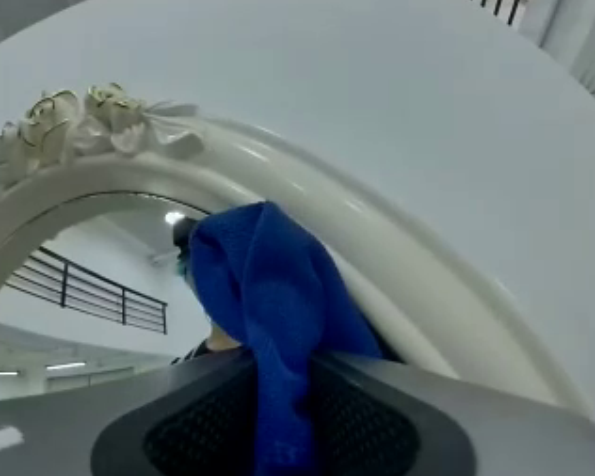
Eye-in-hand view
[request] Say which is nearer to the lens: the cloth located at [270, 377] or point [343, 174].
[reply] The cloth located at [270, 377]
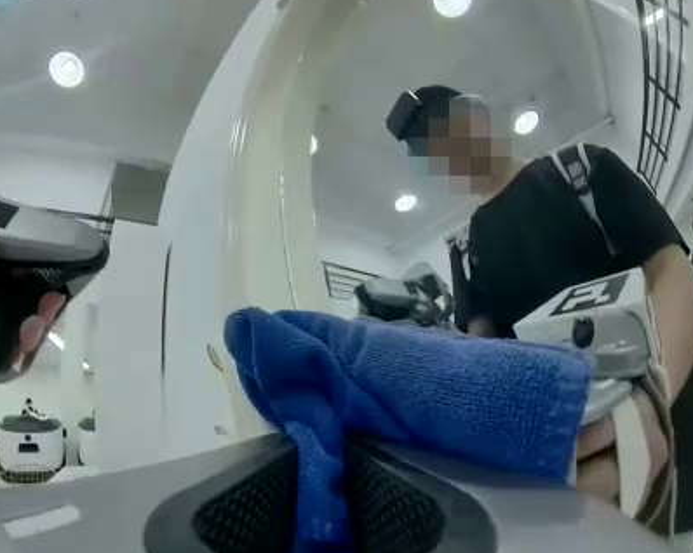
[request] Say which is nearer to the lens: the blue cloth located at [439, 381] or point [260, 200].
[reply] The blue cloth located at [439, 381]
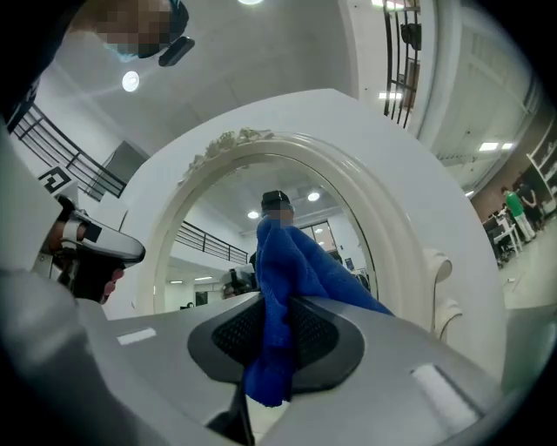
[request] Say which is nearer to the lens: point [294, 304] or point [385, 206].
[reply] Point [294, 304]
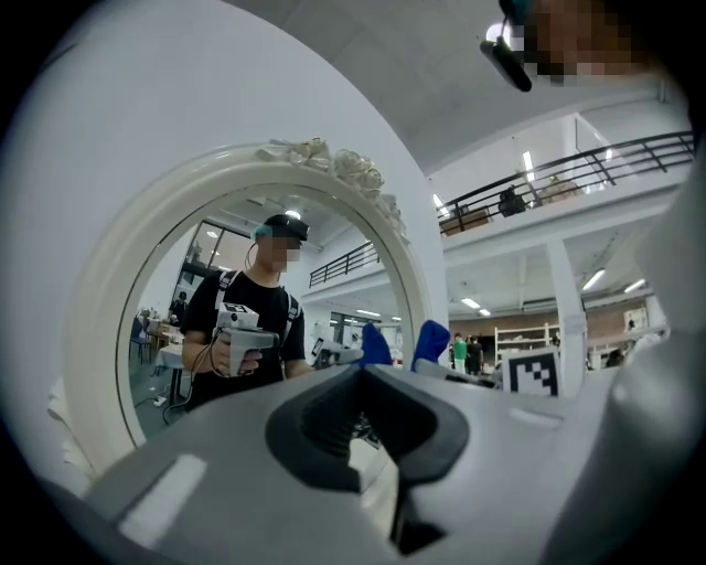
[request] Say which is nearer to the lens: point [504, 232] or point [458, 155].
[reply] Point [504, 232]
